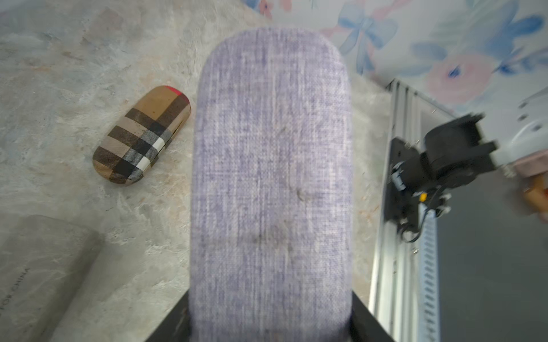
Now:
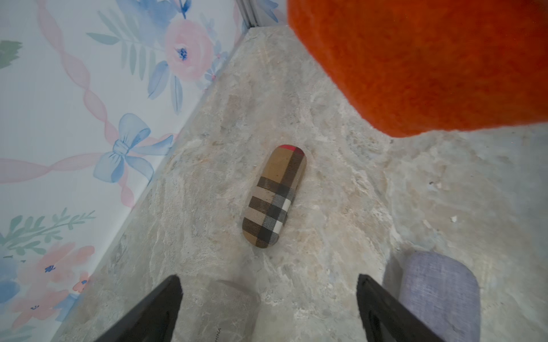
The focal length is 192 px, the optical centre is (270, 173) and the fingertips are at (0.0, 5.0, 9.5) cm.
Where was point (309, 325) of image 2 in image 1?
[160, 259]
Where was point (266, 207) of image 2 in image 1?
[132, 140]
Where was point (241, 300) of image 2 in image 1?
[74, 234]
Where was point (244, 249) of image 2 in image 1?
[91, 186]
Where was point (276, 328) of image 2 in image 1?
[120, 266]
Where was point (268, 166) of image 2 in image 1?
[145, 100]
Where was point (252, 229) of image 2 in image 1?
[107, 160]
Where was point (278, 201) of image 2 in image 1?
[150, 137]
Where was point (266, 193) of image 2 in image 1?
[135, 125]
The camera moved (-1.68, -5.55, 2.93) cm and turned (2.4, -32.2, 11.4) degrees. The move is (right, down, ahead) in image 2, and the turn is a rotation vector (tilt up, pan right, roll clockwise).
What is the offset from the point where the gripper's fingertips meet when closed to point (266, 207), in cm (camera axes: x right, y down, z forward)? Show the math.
Same point in image 1: (132, 140)
Lens distortion: small, but non-square pixels can throw off triangulation
Depth ≈ 28.7 cm
Right of the camera ≈ -0.6 cm
Down from the camera ≈ 4.7 cm
Offset = (right, down, depth) − fingertips = (-0.6, 4.7, 28.7) − (0.0, 5.0, 9.5) = (-0.6, -0.3, 19.2) cm
Is that point where the fingertips would close? no
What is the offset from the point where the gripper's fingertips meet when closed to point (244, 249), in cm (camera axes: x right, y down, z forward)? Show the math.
Same point in image 1: (91, 186)
Lens distortion: small, but non-square pixels can throw off triangulation
Depth ≈ 31.1 cm
Right of the camera ≈ -4.2 cm
Down from the camera ≈ 11.4 cm
Offset = (right, down, depth) − fingertips = (-4.2, 11.4, 31.1) − (0.0, 5.0, 9.5) = (-4.2, 6.4, 21.6) cm
Is that point where the fingertips would close? no
